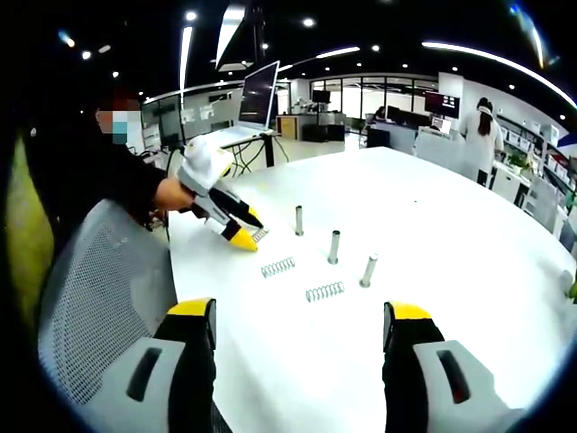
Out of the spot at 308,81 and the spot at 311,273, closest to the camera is the spot at 311,273.
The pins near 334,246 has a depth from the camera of 0.281 m.
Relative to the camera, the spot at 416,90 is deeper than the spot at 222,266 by 3.492 m.
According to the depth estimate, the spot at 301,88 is 5.193 m from the camera.
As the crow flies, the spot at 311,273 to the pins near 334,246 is 0.053 m.
